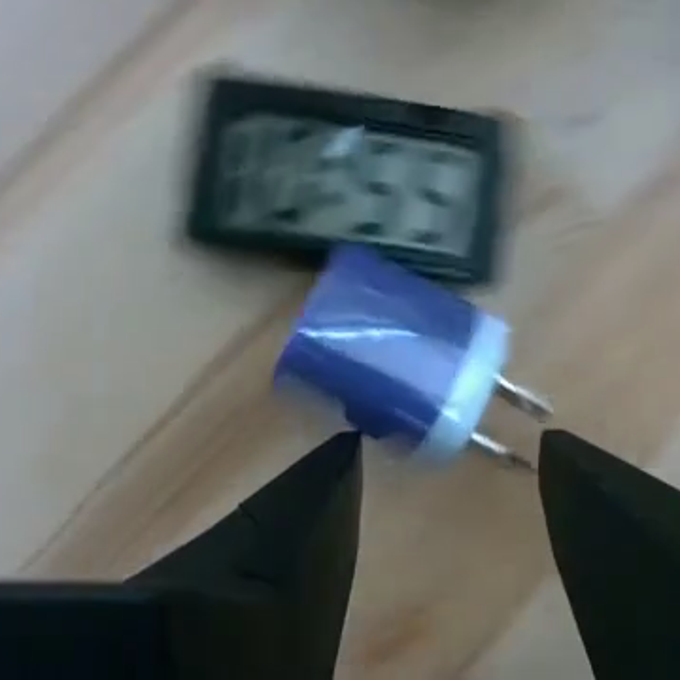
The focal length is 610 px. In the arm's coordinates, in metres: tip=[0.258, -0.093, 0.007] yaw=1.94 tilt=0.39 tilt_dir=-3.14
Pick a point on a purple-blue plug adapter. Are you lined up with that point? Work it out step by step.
Purple-blue plug adapter: pixel (391, 367)
Going straight down, the gripper lands at: (456, 453)
Gap right in the image ≈ -0.012 m
Gap up in the image ≈ 0.015 m
Image right, in the arm's axes = (cos(yaw), sin(yaw)) = (cos(1.94), sin(1.94)) = (-0.361, 0.933)
Image up, in the arm's axes = (-sin(yaw), cos(yaw)) = (-0.933, -0.361)
Move = gap right × image right + gap up × image up = -0.012 × (-0.361, 0.933) + 0.015 × (-0.933, -0.361) = (-0.010, -0.017) m
New position = tip + move = (0.258, -0.093) + (-0.010, -0.017) = (0.248, -0.110) m
Distance to move = √((-0.010)² + (-0.017)²) = 0.01972 m
Lined up (within 0.02 m)? 0.01972 < 0.02, so yes
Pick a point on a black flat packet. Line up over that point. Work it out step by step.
Black flat packet: pixel (348, 180)
Going straight down, the gripper lands at: (456, 453)
Gap right in the image ≈ -0.018 m
Gap up in the image ≈ 0.052 m
Image right, in the arm's axes = (cos(yaw), sin(yaw)) = (cos(1.94), sin(1.94)) = (-0.361, 0.933)
Image up, in the arm's axes = (-sin(yaw), cos(yaw)) = (-0.933, -0.361)
Move = gap right × image right + gap up × image up = -0.018 × (-0.361, 0.933) + 0.052 × (-0.933, -0.361) = (-0.042, -0.036) m
New position = tip + move = (0.258, -0.093) + (-0.042, -0.036) = (0.216, -0.129) m
Distance to move = √((-0.042)² + (-0.036)²) = 0.055 m
Lined up already (within 0.02 m)? 0.055 ≥ 0.02, so no
